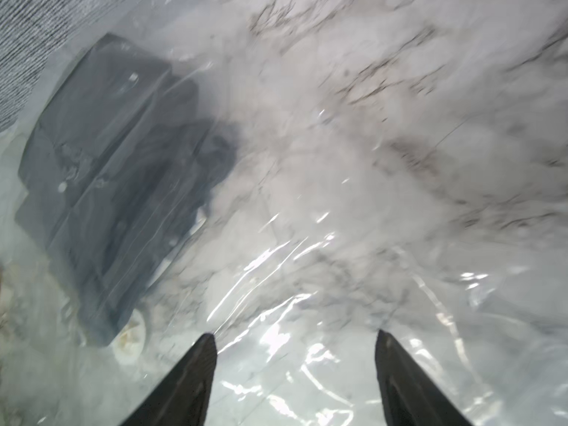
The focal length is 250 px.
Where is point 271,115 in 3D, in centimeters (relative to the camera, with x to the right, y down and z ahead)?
(-1.2, -9.5, 25.8)

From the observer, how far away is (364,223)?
0.199 meters

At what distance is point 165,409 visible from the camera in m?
0.064

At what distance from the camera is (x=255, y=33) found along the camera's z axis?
29.0 centimetres

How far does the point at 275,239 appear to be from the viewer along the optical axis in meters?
0.232

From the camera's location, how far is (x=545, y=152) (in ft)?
0.505

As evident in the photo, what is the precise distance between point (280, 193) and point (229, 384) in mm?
167

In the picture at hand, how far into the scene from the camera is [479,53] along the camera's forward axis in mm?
181

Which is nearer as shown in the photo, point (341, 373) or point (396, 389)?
point (396, 389)

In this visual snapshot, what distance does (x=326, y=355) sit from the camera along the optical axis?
0.195 metres

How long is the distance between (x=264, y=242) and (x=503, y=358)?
0.611 ft

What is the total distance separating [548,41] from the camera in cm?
16.2

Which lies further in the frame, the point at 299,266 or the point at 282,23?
the point at 282,23

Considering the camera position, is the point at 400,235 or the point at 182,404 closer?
the point at 182,404

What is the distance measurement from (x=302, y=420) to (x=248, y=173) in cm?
20.5

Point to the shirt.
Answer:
[115,157]

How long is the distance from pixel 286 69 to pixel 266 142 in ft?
0.251

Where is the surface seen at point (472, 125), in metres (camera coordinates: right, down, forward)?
(0.139, -0.061, 0.175)
